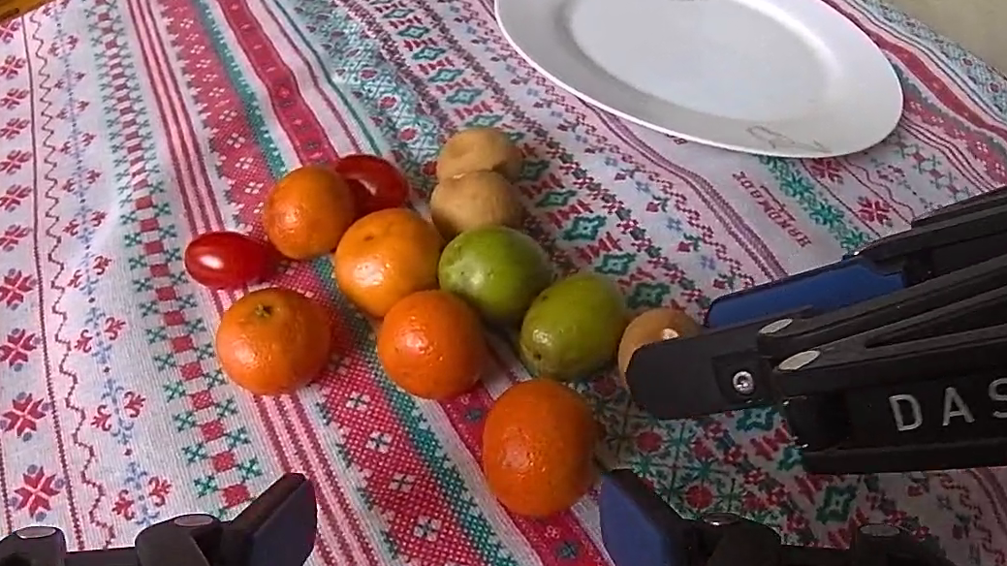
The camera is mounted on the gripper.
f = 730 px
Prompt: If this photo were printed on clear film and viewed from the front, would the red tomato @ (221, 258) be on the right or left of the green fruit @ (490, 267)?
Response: Left

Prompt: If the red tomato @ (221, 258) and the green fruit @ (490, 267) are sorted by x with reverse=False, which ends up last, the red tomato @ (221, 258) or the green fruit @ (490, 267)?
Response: The green fruit

